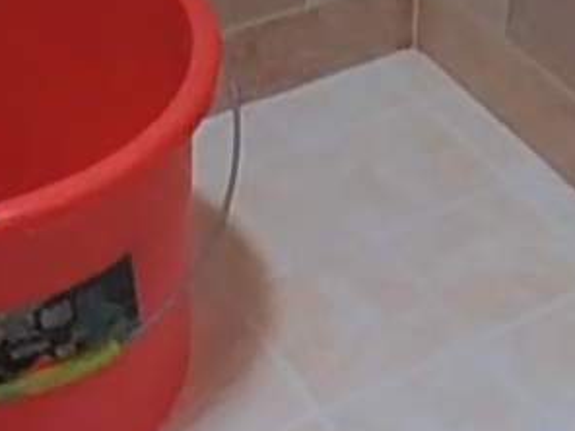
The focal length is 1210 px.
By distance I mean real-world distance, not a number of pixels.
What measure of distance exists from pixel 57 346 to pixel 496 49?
60.7 cm

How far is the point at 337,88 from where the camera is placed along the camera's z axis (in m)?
1.281

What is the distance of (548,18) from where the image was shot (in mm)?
1121

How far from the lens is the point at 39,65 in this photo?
916 millimetres

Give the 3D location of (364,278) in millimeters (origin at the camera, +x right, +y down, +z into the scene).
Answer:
(69, 57, 1080)

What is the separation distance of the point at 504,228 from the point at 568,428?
0.231 meters

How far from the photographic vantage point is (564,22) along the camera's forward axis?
1101 millimetres

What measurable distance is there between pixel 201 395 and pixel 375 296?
0.184 m

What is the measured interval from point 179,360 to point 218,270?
4.06 inches

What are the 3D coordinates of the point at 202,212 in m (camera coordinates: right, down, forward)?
(-0.075, -0.003, 1.092)

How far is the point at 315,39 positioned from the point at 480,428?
49.7 cm

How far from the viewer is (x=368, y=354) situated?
1.011 metres

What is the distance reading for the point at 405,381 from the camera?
3.239 feet

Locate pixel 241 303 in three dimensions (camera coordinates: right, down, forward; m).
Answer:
(-0.039, 0.077, 1.052)

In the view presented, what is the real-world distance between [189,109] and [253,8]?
0.481 meters

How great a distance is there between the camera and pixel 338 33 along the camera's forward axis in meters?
1.278

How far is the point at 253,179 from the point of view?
3.782ft

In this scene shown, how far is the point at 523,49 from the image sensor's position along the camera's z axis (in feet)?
3.829
